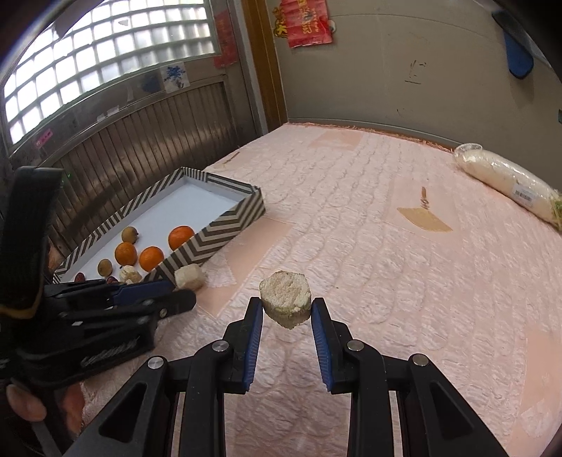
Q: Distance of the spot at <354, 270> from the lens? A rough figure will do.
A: 0.19 m
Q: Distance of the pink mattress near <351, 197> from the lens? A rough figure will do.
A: 0.27 m
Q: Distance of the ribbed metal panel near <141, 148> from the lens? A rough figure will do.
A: 0.40 m
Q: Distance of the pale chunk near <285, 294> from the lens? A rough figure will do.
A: 0.12 m
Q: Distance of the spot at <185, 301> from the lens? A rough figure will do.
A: 0.15 m
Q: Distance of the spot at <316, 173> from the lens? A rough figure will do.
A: 0.33 m
